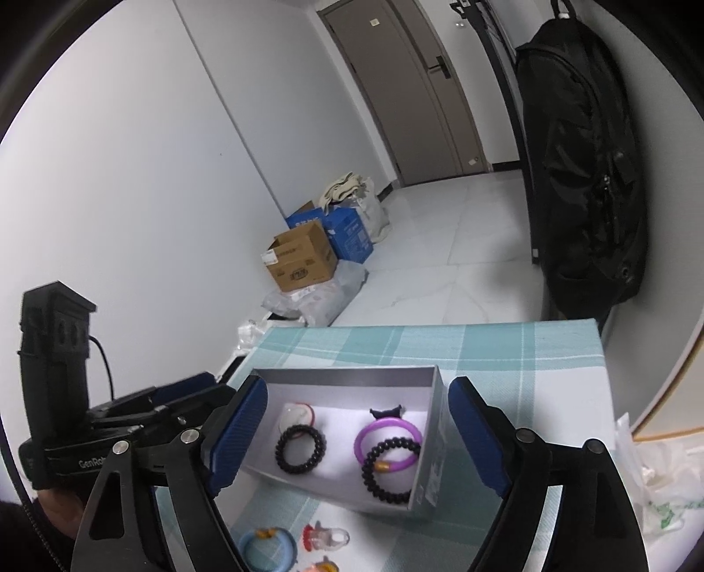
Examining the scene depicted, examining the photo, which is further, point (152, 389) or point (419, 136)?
point (419, 136)

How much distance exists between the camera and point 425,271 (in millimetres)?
1150

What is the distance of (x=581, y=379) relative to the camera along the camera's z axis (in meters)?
0.159

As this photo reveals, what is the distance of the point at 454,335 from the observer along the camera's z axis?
0.266 metres

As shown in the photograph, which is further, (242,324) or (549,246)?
(242,324)

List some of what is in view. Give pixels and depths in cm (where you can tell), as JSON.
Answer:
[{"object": "checked tabletop", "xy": [505, 348], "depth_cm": 22.3}, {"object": "smooth purple bangle", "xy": [387, 429]}]

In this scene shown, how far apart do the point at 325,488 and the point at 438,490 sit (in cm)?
9.0

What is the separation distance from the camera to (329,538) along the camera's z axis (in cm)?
14.6

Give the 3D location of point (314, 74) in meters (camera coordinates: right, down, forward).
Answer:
(-0.327, -1.710, 1.446)

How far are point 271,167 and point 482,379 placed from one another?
1.396 m

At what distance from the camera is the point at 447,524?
0.129 m

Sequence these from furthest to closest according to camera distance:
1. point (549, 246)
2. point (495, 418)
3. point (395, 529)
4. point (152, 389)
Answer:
point (549, 246) > point (152, 389) > point (395, 529) > point (495, 418)

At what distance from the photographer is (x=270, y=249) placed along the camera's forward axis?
3.889ft

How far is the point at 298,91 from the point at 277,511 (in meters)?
1.991

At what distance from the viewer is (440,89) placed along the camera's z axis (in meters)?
1.571

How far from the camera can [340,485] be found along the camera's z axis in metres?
0.181

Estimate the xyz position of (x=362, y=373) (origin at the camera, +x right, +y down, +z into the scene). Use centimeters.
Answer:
(0.3, 5.1, 19.9)

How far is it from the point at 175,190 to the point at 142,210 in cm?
16.4
